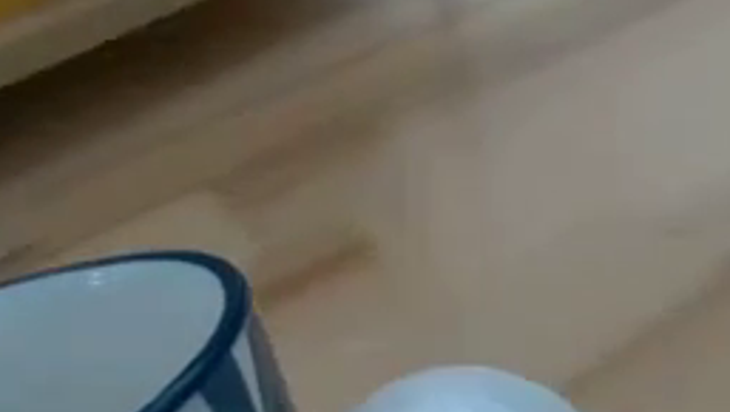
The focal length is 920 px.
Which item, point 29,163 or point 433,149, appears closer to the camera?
point 433,149

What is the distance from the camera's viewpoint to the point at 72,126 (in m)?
0.342

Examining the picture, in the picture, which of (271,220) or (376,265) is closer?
(376,265)

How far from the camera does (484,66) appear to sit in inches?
12.89

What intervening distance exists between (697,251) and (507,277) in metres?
0.053

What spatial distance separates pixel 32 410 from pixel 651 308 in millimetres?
163

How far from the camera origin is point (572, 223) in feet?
0.858

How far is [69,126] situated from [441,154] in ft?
0.433

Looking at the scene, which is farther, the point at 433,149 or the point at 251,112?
the point at 251,112

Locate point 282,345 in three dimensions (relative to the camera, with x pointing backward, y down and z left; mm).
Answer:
(-247, 37, 21)

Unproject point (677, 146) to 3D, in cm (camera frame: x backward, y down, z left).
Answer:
(-27.8, -1.9, -9.6)

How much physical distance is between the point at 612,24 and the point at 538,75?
40mm

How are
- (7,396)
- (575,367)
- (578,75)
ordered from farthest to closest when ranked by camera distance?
(578,75), (575,367), (7,396)

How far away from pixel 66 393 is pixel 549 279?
0.156 metres

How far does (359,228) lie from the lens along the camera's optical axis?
0.906ft

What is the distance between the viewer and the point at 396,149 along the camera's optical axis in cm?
30.1

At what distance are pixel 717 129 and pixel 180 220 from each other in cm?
16.8

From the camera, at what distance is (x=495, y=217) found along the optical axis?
269 mm

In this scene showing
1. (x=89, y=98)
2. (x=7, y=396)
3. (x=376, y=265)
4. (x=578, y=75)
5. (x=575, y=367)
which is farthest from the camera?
(x=89, y=98)

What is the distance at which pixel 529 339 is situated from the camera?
0.232 meters

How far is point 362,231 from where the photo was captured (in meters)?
0.275

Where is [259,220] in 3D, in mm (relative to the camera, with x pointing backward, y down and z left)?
(-288, 5, 30)

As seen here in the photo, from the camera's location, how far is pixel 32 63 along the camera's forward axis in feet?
1.003
